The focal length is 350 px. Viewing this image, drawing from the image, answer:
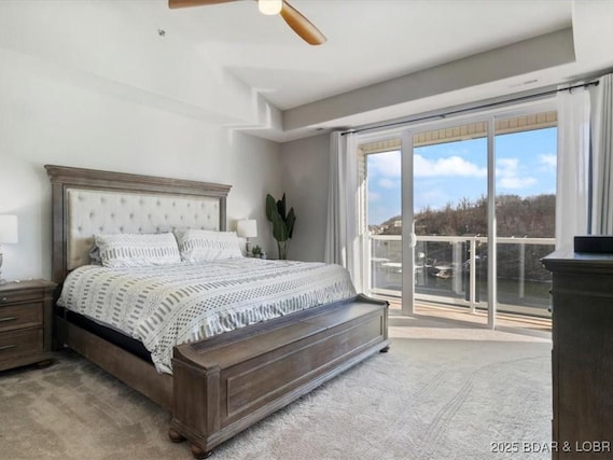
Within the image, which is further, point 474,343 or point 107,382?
point 474,343

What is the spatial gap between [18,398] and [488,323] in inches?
166

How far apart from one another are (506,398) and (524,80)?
2734 millimetres

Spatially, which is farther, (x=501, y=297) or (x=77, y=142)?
(x=501, y=297)

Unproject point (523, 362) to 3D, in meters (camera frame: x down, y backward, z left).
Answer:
(1.09, -2.93, -1.79)

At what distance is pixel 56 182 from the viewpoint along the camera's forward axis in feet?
10.3

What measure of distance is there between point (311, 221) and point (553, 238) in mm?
2967

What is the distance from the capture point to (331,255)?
16.0 ft

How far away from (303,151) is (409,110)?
1791 millimetres

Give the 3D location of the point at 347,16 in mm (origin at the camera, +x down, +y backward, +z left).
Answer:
(-1858, -3059, -354)

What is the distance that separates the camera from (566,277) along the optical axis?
124 cm

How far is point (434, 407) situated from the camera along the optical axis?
86.2 inches

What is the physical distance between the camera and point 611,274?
115 cm

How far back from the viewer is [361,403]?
7.31 feet

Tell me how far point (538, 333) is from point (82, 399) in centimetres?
406

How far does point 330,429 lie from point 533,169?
3342 millimetres

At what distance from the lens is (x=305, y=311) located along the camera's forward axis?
2.66 metres

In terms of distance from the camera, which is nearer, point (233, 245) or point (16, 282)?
point (16, 282)

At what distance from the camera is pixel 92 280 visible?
2696mm

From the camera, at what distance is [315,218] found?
5258mm

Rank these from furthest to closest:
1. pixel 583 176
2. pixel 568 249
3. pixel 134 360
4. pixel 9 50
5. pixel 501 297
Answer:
pixel 501 297 → pixel 583 176 → pixel 9 50 → pixel 134 360 → pixel 568 249

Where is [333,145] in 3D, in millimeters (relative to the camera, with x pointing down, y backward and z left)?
(-1159, -4841, -368)

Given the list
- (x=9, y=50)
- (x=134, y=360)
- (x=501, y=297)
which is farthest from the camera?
(x=501, y=297)
